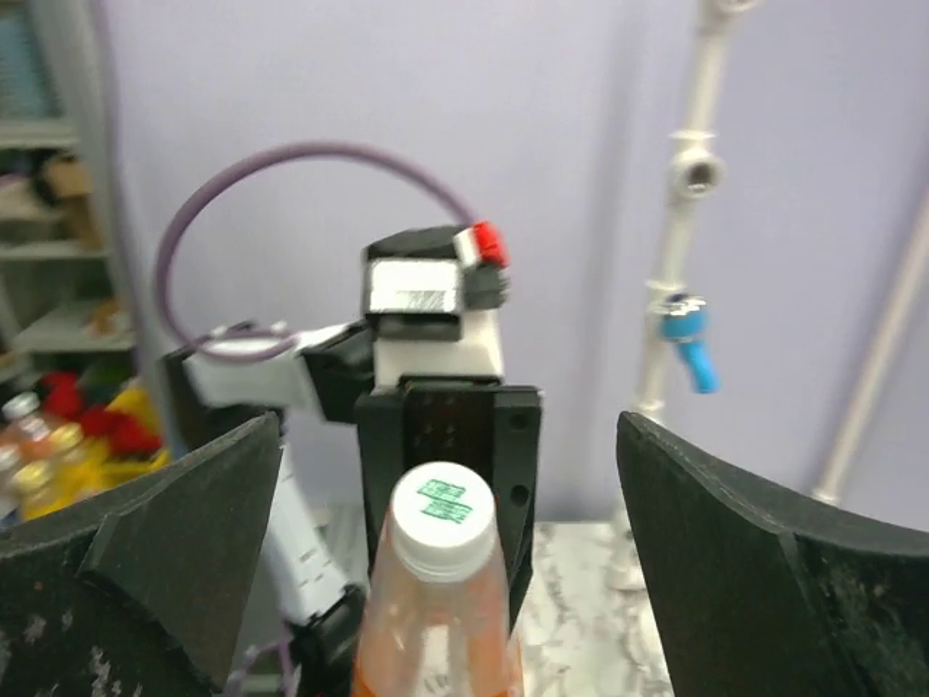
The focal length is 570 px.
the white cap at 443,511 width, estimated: 29 millimeters
